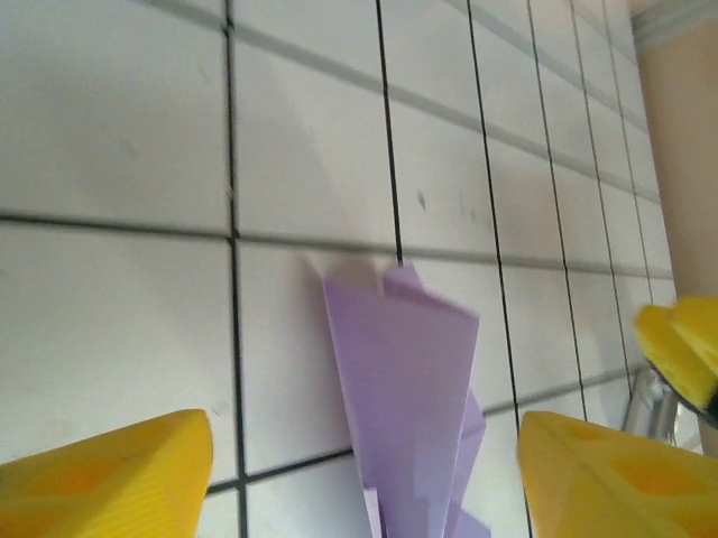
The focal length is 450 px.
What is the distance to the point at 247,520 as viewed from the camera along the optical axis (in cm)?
17.5

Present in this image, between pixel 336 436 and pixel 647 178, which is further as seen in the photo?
pixel 647 178

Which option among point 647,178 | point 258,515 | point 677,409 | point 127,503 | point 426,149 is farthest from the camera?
point 647,178

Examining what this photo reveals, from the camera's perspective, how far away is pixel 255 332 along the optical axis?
0.625ft

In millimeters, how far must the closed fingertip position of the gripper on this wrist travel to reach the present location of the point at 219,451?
103

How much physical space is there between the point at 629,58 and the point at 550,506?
27.39 inches

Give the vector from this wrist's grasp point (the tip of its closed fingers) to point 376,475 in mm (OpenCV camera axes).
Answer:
(7, 60, 109)

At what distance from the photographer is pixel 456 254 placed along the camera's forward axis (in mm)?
287

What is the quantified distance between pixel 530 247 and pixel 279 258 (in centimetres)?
22.5

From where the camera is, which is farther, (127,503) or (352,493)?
(352,493)

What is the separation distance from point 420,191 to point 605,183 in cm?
30.3

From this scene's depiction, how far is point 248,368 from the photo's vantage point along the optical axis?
0.611 feet

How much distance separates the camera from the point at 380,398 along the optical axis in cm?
20.0

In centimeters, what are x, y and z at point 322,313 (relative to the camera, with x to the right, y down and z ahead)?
(-1.7, 2.0, 21.4)

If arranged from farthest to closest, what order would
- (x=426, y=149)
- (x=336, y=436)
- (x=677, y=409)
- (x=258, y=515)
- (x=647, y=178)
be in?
(x=647, y=178), (x=677, y=409), (x=426, y=149), (x=336, y=436), (x=258, y=515)

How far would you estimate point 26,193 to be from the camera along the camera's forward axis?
14.6 cm

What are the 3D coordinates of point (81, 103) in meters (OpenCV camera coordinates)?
(-0.101, -0.062, 0.161)

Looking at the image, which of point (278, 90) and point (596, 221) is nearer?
point (278, 90)

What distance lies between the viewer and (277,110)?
0.216m

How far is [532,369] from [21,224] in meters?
0.311

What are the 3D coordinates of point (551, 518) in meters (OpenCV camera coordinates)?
(0.035, 0.045, 0.080)

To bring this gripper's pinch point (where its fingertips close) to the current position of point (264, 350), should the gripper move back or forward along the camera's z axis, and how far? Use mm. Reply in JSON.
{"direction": "forward", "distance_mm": 98}

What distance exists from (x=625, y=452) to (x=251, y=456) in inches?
5.79

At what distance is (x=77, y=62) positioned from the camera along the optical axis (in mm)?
163

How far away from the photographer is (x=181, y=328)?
0.562 ft

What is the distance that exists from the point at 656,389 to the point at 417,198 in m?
0.337

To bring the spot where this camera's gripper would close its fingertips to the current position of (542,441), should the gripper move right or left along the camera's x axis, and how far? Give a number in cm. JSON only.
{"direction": "right", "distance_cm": 3.4}
